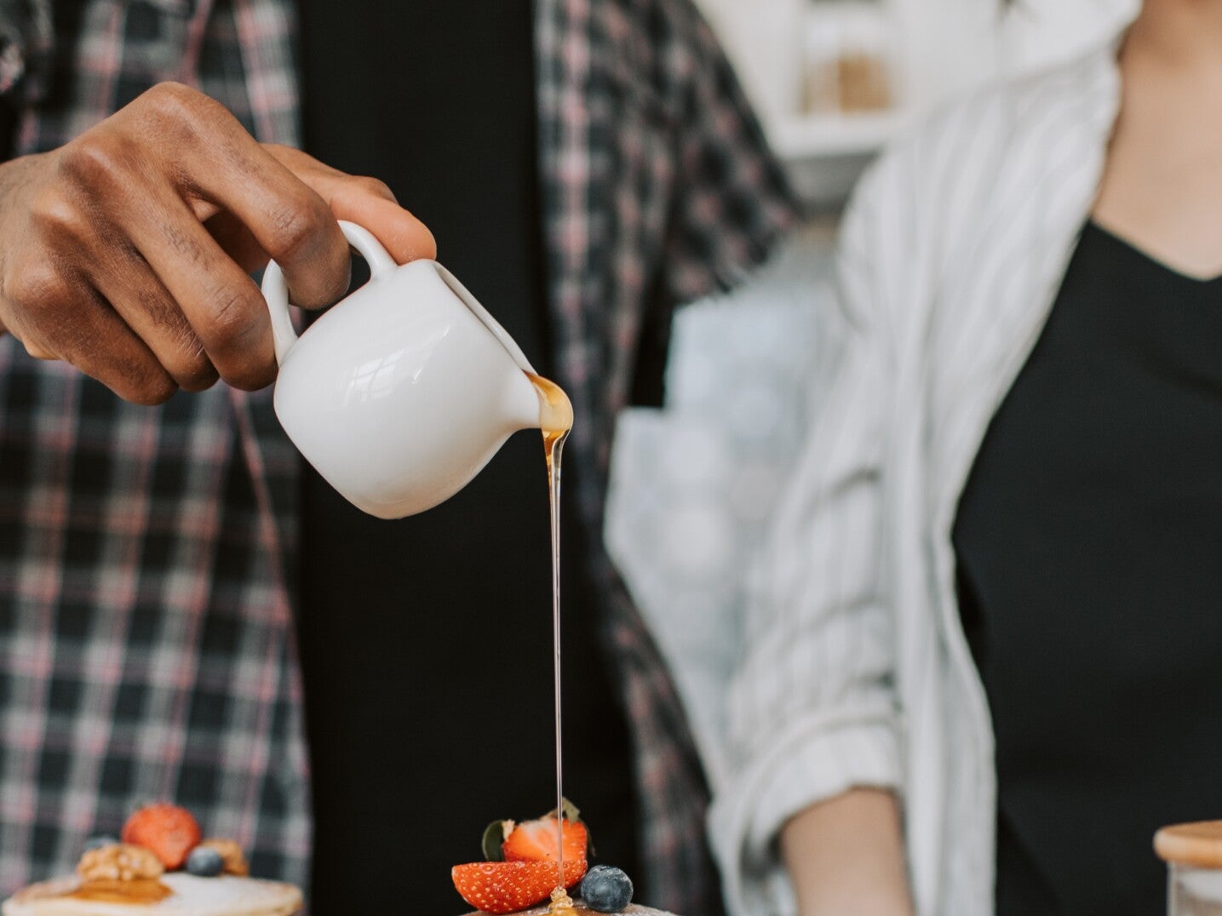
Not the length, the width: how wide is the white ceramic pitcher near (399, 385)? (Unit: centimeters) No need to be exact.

My estimate is 8cm.

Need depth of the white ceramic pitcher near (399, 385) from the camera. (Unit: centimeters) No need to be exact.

It's about 68cm away.

